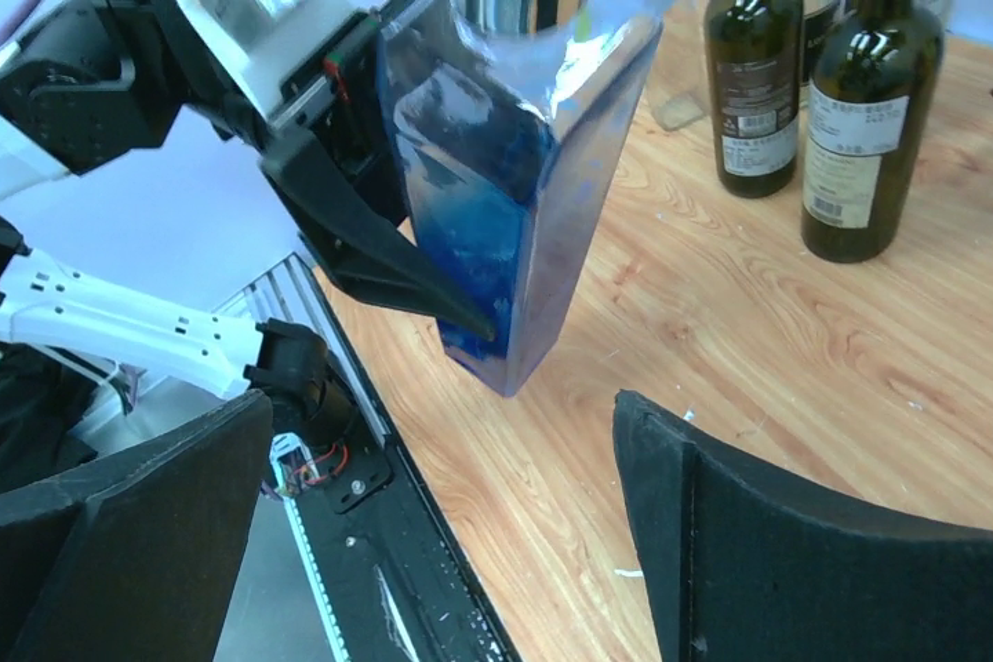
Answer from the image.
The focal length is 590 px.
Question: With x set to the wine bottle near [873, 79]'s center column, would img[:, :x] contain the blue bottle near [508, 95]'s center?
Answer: yes

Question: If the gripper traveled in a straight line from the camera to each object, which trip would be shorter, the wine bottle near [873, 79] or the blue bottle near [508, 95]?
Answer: the blue bottle

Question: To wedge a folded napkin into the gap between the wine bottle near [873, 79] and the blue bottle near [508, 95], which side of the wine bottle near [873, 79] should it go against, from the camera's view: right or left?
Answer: left

